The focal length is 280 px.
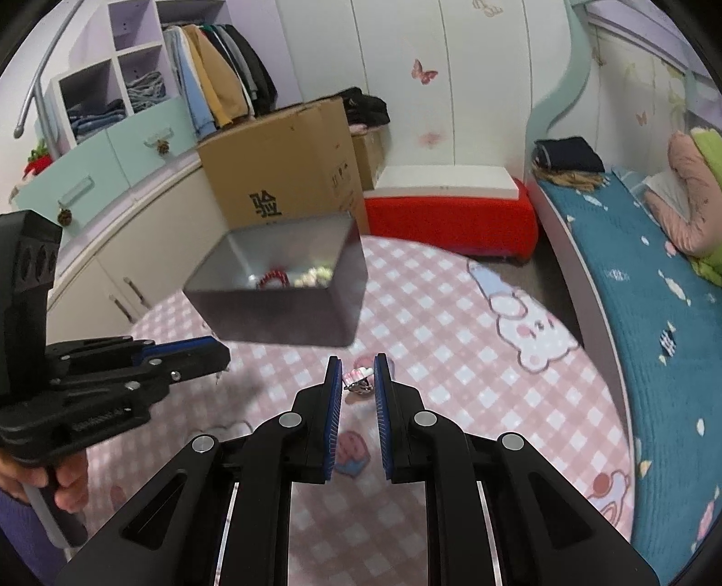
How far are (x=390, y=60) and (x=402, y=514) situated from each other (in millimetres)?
1505

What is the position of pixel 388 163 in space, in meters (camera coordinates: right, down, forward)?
(0.151, -0.695, 1.404)

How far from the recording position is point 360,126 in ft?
3.395

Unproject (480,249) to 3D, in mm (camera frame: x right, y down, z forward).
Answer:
(559, -203, 1225)

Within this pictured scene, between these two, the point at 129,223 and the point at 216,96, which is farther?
the point at 216,96

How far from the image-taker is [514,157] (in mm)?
1177

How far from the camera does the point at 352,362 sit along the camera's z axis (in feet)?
0.703

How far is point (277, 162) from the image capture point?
75.4 centimetres

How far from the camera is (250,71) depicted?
92.8 cm

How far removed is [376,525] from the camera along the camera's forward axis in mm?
124

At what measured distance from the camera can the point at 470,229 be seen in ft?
3.821

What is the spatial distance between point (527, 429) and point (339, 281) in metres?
0.165

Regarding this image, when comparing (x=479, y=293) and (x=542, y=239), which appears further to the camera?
(x=542, y=239)

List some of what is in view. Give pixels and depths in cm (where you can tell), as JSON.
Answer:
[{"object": "pink pillow", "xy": [694, 201]}, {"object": "pink-and-white hair clip", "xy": [359, 377], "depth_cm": 13.5}, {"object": "teal patterned cover", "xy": [642, 287]}, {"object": "pink checked cartoon tablecloth", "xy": [452, 360], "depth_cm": 19.7}, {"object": "open wardrobe", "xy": [215, 73]}]

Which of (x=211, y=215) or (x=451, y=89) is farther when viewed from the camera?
(x=451, y=89)

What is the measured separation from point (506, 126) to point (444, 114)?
317 millimetres

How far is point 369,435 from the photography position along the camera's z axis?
0.169 meters

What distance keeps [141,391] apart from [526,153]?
1582mm
